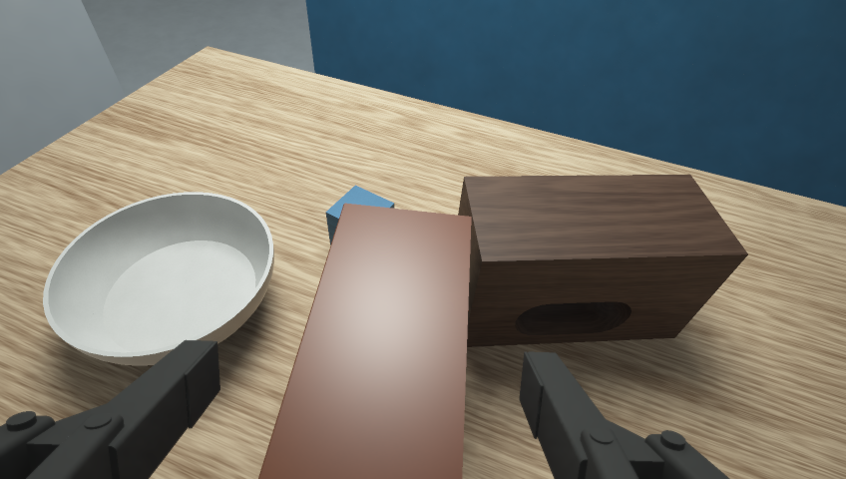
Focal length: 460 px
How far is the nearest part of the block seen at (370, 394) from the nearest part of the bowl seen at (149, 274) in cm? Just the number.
4.4
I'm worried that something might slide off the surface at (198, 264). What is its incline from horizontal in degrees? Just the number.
0
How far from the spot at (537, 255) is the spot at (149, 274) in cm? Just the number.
22.3
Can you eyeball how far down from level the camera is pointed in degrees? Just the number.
47
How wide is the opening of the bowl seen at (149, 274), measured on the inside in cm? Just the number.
10.7
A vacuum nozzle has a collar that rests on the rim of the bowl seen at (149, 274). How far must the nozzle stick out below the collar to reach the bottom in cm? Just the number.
2.8
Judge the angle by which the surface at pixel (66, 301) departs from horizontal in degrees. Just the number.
70
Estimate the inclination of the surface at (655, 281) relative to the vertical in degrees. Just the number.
0
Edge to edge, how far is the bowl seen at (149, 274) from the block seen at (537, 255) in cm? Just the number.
10.3
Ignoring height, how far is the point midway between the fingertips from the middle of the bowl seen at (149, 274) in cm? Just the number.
15.0
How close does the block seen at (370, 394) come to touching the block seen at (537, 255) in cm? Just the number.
0.5
